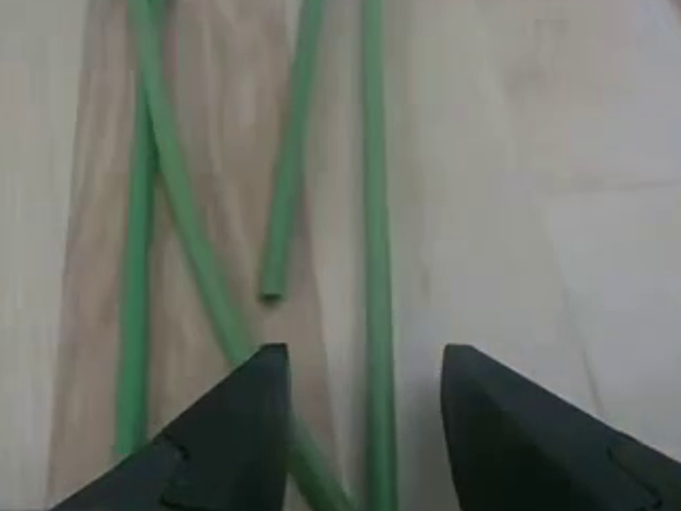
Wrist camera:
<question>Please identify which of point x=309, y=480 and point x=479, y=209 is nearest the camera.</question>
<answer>Point x=309, y=480</answer>
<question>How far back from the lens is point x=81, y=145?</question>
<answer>0.133m</answer>
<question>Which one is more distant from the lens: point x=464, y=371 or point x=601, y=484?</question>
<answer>Point x=464, y=371</answer>
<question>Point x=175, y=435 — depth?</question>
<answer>0.073m</answer>
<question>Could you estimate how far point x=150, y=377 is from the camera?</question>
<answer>0.112m</answer>
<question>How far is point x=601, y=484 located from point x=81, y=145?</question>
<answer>0.110m</answer>
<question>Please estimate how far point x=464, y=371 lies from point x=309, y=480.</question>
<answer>0.029m</answer>
